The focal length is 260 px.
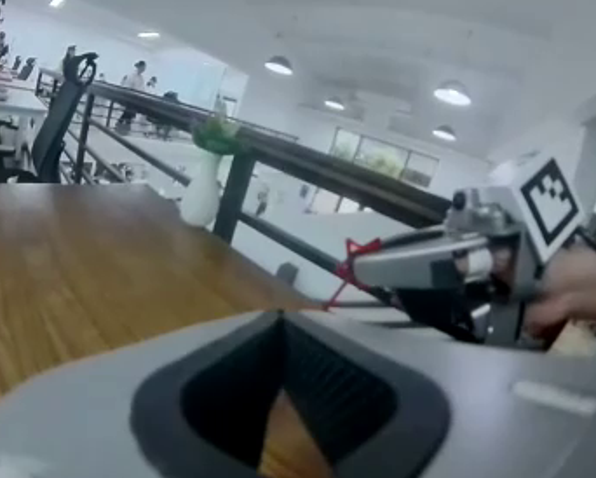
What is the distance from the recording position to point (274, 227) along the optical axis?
67.8 cm

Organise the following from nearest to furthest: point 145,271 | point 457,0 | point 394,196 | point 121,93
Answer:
point 145,271, point 394,196, point 121,93, point 457,0

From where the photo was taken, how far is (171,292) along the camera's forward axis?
0.411m

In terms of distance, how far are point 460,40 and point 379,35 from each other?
4.435 ft

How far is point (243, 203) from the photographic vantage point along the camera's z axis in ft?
2.373

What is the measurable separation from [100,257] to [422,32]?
4772 millimetres

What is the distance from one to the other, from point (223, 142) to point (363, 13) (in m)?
4.295

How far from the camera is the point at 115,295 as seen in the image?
34.6 centimetres

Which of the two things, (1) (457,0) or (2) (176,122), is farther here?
(1) (457,0)

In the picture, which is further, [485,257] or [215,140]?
[215,140]

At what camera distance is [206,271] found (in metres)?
0.505

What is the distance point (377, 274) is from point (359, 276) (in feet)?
0.043

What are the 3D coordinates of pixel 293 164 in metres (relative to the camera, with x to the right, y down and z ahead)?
(-0.008, -0.169, 0.586)

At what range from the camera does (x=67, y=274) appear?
32.3 centimetres

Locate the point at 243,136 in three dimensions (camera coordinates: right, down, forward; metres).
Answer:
(-0.134, -0.252, 0.606)

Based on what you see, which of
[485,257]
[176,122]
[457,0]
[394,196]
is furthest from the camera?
[457,0]

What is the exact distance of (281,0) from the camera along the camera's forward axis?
3347 mm

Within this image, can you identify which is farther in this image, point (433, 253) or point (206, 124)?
point (206, 124)

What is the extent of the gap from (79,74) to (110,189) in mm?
752

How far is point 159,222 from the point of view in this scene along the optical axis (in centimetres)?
59.2

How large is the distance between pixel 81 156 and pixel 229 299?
5.049ft

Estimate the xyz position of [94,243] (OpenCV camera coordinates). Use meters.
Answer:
(-0.379, 0.024, 0.415)

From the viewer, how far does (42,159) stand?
29.47 inches
